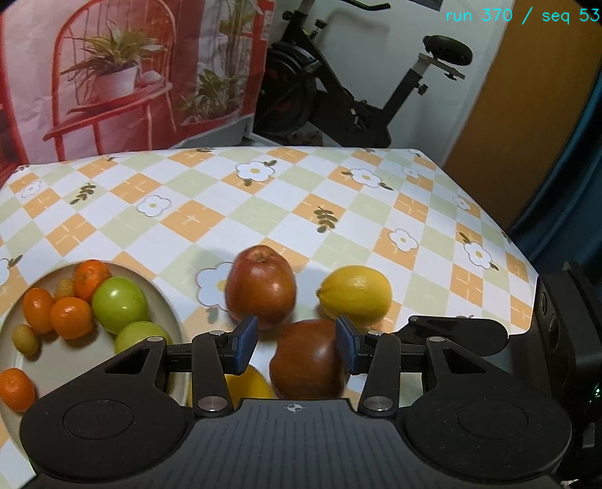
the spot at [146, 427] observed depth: 4.8 centimeters.
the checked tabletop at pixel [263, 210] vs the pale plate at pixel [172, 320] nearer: The pale plate.
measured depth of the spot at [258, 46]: 95.0 centimeters.
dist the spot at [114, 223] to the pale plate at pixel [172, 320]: 16.6 centimeters.
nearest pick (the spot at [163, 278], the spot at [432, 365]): The spot at [432, 365].
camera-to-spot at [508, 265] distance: 36.7 centimeters.
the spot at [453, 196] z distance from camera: 47.3 centimeters.
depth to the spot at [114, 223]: 28.0 centimeters.
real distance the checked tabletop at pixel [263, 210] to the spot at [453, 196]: 37.3 centimeters.
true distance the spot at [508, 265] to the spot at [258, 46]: 118.7 centimeters.
